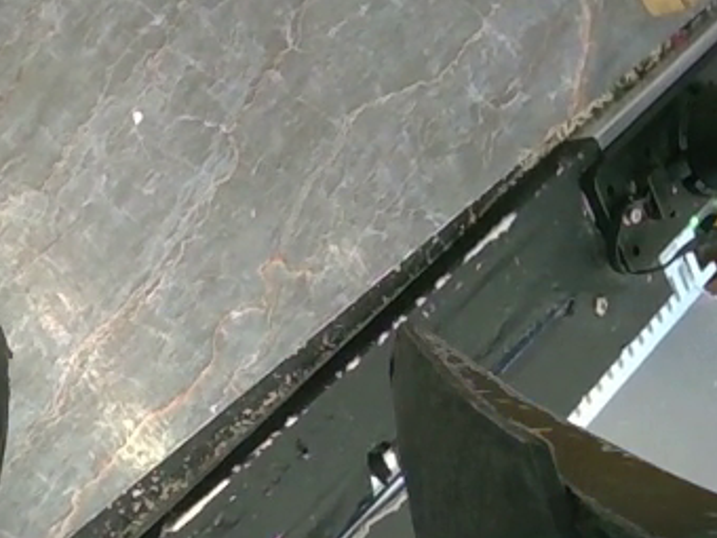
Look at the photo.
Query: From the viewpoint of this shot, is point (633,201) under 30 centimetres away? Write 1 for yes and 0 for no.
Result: 0
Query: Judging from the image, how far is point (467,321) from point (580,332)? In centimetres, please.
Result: 8.4 centimetres.
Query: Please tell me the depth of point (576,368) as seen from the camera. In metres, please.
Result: 0.522 metres.
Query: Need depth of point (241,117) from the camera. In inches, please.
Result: 15.2 inches.
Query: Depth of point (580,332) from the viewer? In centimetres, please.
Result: 52.3 centimetres.
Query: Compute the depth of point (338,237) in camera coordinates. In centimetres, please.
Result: 42.2 centimetres.
